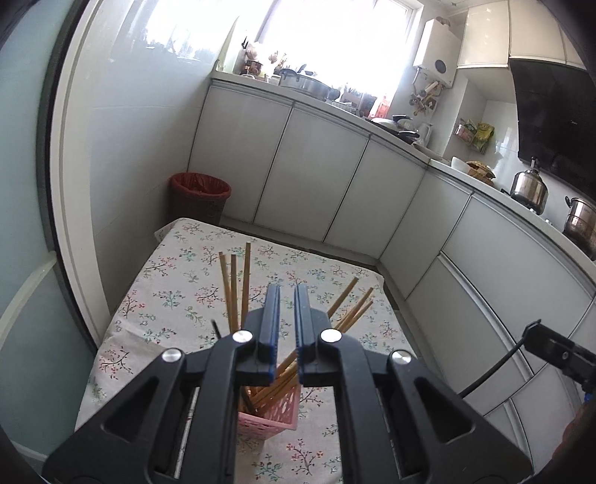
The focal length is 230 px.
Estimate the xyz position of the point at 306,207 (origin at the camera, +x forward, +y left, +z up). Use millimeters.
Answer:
(1159, -98, 139)

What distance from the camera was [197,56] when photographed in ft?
1.875

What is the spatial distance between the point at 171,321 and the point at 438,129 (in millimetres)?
1908

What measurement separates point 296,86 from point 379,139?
18.75 inches

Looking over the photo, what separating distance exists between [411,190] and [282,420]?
4.146ft

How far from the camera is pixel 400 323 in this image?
3.270 ft

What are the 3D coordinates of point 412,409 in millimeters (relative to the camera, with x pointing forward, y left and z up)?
(41, -33, -47)

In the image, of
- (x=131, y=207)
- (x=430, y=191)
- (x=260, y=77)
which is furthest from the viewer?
(x=260, y=77)

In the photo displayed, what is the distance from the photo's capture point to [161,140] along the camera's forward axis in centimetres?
63.0

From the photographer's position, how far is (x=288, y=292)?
0.482m

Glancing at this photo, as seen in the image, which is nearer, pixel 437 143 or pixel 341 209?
pixel 341 209

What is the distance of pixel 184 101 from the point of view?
2.192 ft

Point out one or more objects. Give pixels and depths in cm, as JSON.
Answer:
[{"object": "table", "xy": [179, 283], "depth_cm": 38.9}, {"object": "pink basket", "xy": [278, 413], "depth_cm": 20.9}]

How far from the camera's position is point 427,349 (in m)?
0.791

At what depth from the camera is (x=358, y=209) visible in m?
1.181

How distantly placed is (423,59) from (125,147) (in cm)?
183.9

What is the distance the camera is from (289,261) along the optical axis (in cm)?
57.9

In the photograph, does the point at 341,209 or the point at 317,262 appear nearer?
the point at 317,262
